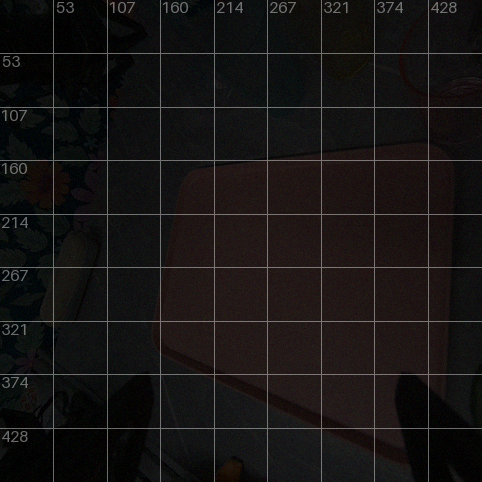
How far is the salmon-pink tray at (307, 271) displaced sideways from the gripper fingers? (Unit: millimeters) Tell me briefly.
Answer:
Maybe 46 mm to the right.
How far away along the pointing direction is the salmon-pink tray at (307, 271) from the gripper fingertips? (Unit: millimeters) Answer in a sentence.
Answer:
That'd be 199 mm.
